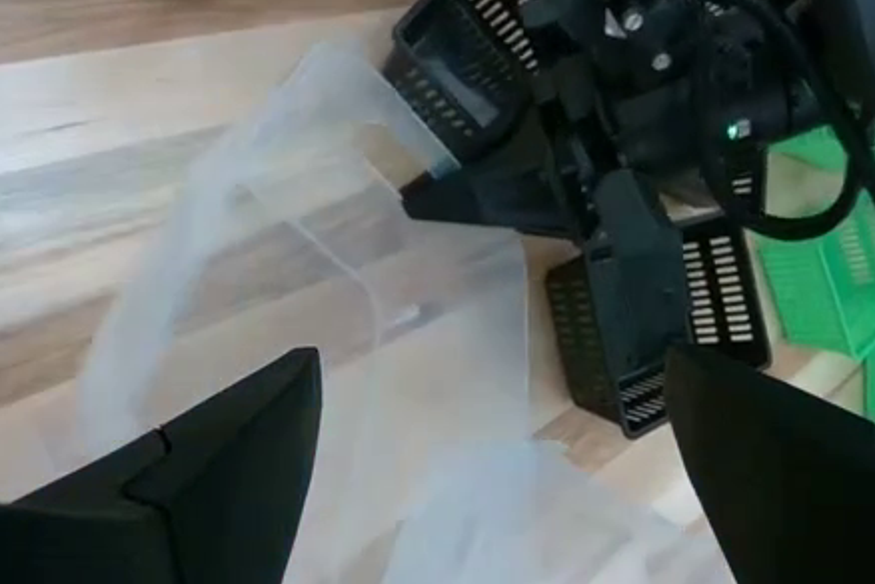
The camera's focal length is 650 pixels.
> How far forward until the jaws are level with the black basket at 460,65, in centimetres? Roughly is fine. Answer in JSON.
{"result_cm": 32}
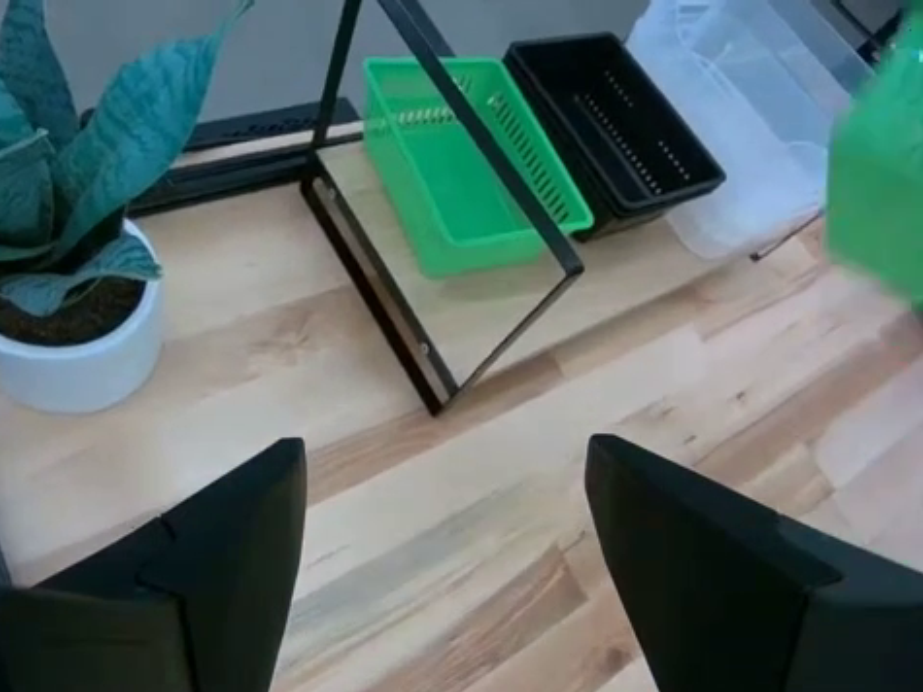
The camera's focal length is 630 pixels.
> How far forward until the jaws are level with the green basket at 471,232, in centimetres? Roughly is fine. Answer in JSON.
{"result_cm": 31}
